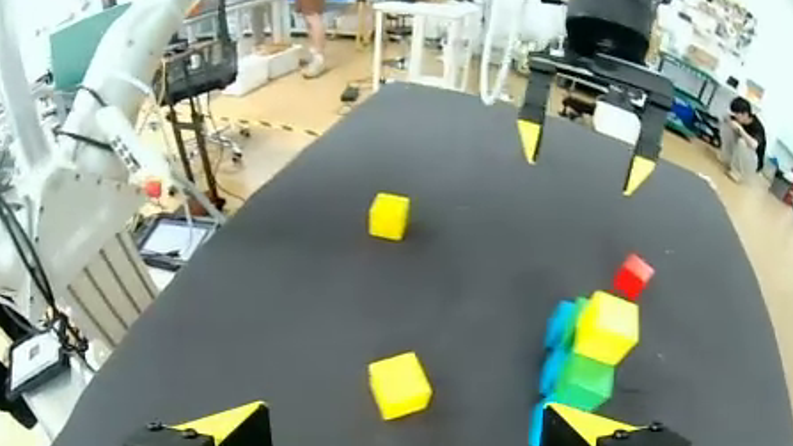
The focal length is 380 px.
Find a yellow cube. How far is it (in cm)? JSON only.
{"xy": [398, 379], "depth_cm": 22.9}
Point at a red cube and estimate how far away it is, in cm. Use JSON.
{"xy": [634, 272], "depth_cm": 32.2}
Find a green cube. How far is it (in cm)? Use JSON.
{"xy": [582, 386], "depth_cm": 20.3}
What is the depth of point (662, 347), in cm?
29.8
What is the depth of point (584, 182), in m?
0.477
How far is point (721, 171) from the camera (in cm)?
263.4
